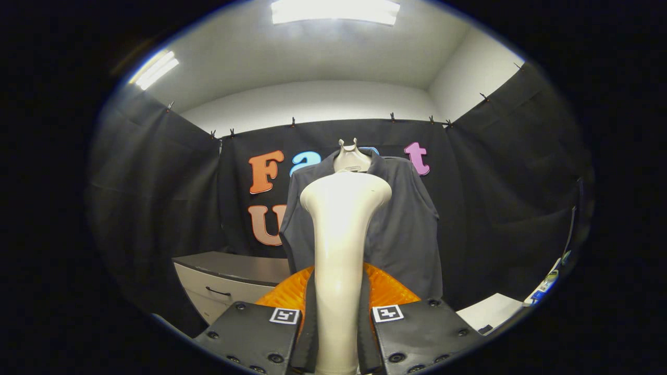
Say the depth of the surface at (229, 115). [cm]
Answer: Approximately 196.5 centimeters
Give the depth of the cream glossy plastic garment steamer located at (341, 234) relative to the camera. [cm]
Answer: Approximately 12.0 centimeters
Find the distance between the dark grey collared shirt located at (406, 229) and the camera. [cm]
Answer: Approximately 45.5 centimeters
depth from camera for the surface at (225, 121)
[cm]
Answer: Approximately 193.7 centimeters
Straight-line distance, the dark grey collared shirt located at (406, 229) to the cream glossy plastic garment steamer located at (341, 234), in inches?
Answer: Approximately 15.6 inches
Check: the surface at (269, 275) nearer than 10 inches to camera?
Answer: No
